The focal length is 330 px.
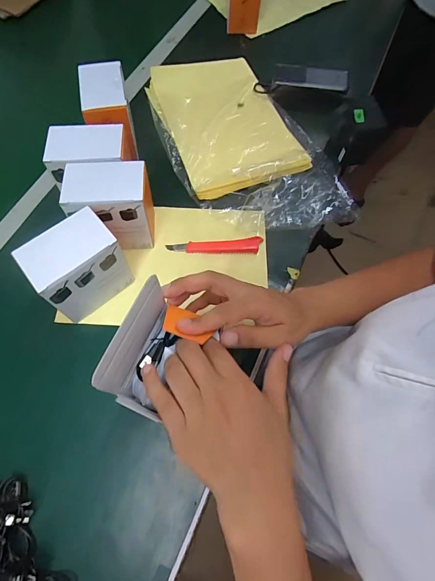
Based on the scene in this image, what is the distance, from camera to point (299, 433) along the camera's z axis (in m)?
0.431

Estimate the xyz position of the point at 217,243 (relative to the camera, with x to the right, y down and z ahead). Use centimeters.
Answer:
(-0.2, -7.1, 47.2)

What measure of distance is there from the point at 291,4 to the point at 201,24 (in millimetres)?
222

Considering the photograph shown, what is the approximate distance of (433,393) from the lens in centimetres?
26.5

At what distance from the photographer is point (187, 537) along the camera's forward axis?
35.6 cm

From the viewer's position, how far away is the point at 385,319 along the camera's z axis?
0.328 meters

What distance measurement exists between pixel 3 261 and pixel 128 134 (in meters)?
0.259

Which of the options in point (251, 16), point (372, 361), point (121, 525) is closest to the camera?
point (372, 361)

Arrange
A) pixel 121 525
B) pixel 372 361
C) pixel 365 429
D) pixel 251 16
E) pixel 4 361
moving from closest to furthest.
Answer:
pixel 365 429 < pixel 372 361 < pixel 121 525 < pixel 4 361 < pixel 251 16

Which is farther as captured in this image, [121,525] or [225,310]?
[121,525]

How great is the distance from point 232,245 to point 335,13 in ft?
2.327

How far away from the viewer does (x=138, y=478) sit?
371 mm

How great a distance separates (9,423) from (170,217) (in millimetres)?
346

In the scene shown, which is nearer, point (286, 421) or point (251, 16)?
point (286, 421)

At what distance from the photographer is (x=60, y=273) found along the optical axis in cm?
33.1

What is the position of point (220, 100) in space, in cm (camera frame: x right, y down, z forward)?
(0.5, -35.2, 58.2)

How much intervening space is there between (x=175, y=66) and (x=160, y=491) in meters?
0.663

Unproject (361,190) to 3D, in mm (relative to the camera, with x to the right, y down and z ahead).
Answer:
(606, -431, 1409)

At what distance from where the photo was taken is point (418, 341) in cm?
29.0

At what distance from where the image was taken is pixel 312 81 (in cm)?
55.2

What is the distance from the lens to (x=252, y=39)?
680 millimetres

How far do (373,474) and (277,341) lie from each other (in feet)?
0.401

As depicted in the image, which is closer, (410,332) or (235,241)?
(410,332)
